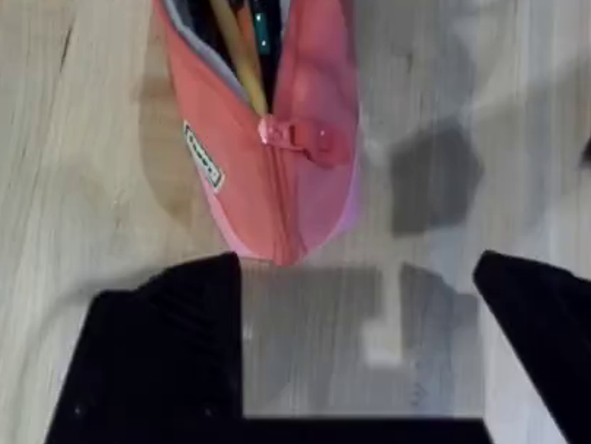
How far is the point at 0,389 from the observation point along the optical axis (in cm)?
27.6

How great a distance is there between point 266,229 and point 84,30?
180 mm

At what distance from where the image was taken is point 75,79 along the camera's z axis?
1.029 feet

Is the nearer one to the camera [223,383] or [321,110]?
[223,383]

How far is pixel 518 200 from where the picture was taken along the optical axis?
0.328 m

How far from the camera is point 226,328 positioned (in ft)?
0.520

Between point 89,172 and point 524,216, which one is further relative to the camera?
point 524,216

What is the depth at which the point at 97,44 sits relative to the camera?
319 mm

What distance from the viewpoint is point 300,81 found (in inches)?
9.10

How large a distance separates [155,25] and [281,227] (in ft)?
0.543

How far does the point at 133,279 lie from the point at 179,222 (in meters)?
0.042

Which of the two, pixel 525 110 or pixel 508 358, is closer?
pixel 508 358

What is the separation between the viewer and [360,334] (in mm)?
303

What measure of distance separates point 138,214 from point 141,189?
15 mm

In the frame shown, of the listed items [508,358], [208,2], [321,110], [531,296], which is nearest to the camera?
[531,296]

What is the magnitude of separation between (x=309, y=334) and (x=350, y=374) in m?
0.031

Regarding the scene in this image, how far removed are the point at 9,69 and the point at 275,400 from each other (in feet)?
0.827

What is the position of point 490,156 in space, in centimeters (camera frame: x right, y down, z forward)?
(11.5, -3.9, 33.2)

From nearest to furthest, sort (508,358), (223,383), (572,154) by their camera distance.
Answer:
(223,383) → (508,358) → (572,154)

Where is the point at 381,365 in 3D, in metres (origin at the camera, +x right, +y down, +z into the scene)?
(0.047, 0.080, 0.301)

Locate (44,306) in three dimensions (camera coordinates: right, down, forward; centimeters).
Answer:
(-14.1, 4.8, 28.7)

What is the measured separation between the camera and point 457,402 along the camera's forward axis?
30.2cm

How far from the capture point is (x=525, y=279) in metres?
0.192
